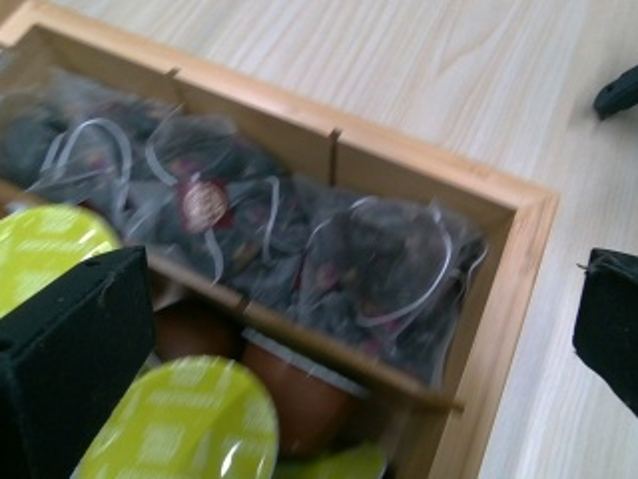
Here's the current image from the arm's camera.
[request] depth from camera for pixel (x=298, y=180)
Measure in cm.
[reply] 18.5 centimeters.
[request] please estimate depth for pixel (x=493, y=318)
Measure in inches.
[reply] 5.2 inches.
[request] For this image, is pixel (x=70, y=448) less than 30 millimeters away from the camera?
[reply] No.
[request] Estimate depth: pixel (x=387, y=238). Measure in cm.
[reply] 16.1 centimeters.
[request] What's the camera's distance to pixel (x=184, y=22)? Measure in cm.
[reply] 28.5 centimeters.
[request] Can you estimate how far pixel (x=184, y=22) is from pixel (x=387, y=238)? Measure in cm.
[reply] 22.1 centimeters.
